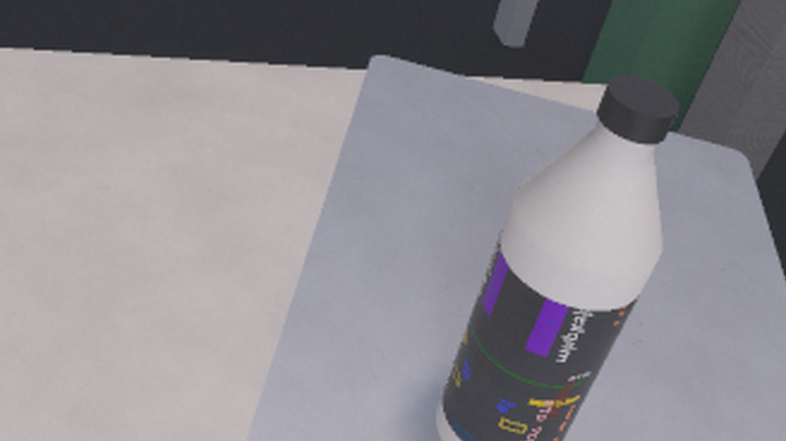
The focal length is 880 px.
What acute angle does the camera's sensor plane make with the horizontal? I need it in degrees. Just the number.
52
